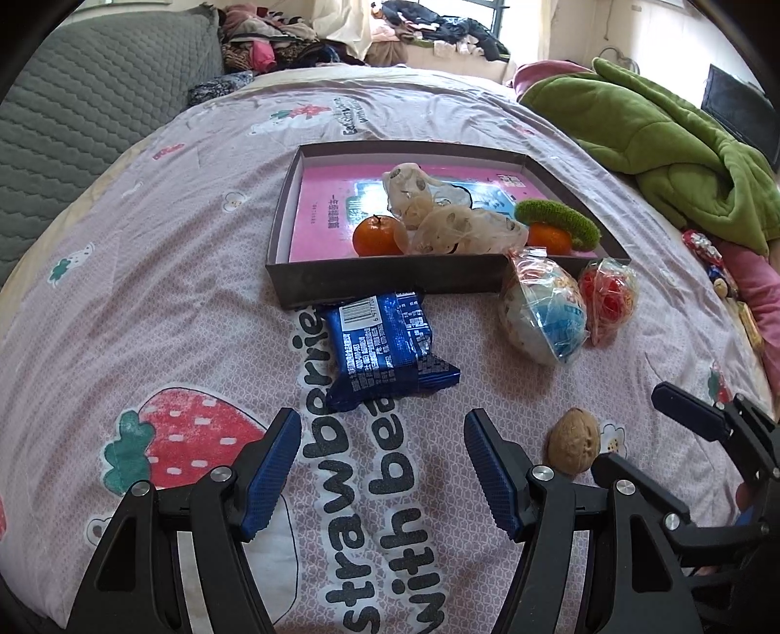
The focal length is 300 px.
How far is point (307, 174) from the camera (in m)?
0.297
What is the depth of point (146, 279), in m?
0.193
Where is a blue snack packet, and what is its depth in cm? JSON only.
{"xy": [383, 337], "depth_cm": 15.2}
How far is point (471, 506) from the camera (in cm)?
12.6
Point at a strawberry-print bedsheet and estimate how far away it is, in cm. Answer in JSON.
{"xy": [150, 353], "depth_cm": 15.7}
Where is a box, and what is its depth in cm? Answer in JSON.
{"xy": [331, 188], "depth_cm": 28.1}
